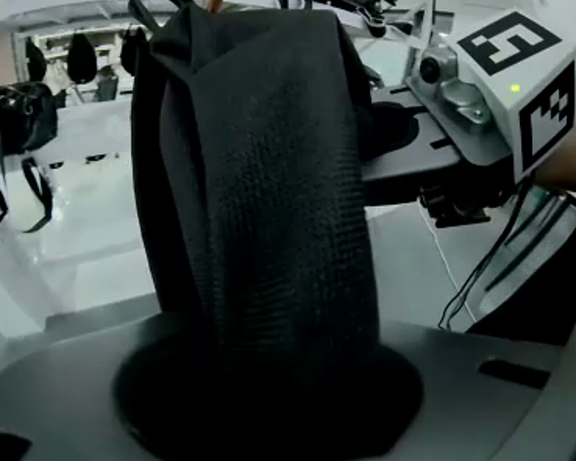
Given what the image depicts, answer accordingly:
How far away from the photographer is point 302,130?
0.071m

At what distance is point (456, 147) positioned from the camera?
0.116 meters

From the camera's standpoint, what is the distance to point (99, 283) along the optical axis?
0.962 metres

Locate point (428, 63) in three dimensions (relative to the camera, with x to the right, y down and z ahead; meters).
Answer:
(0.097, -0.104, 0.121)

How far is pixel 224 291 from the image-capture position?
0.075 metres

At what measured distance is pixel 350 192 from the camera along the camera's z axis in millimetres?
71

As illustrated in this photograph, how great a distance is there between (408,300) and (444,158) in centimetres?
131.6

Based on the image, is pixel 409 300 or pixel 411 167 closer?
pixel 411 167

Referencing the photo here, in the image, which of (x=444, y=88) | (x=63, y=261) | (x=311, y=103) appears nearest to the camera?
(x=311, y=103)

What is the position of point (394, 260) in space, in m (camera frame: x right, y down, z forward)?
(0.650, 0.196, 1.439)

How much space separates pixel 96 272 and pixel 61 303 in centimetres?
23.5

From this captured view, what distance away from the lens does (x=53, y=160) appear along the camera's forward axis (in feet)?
1.536

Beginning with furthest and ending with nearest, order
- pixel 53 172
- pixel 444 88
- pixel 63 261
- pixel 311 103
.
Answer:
1. pixel 53 172
2. pixel 63 261
3. pixel 444 88
4. pixel 311 103

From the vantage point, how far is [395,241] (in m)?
1.555

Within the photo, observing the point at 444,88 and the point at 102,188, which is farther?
the point at 102,188

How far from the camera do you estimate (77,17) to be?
49.7 cm

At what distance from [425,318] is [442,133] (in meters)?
1.314

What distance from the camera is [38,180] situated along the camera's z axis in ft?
1.467

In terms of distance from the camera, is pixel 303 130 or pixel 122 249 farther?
pixel 122 249

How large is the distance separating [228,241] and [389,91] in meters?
0.180

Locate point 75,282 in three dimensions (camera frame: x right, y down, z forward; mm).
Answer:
(-1039, 315, 928)

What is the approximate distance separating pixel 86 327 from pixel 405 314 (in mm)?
1476

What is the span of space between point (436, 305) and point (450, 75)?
1396mm
